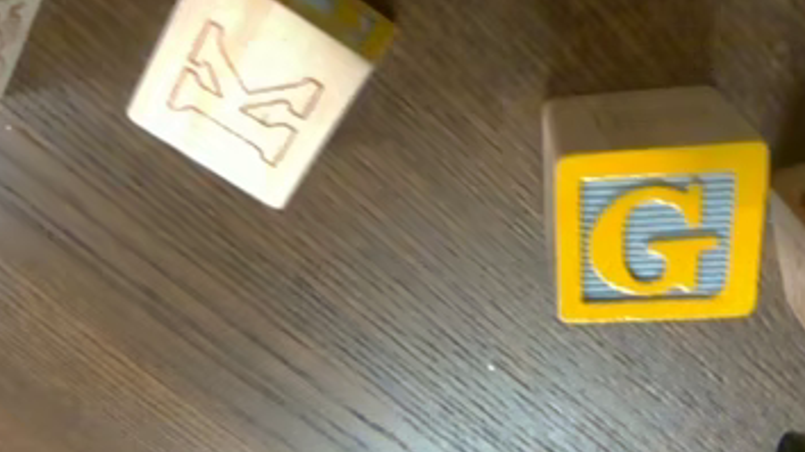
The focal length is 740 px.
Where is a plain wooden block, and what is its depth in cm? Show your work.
Pixel: (274, 46)
Edge pixels: (174, 14), (339, 119)
Span in the image = sqrt((339 - 174)^2 + (119 - 14)^2) = 196 px
True span ≈ 3.0 cm
Distance from the camera = focal length * true span / span in the image = 740 * 3.0 / 196 = 11.3 cm
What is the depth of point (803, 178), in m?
0.132
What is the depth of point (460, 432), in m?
0.176
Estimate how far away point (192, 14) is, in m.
0.112
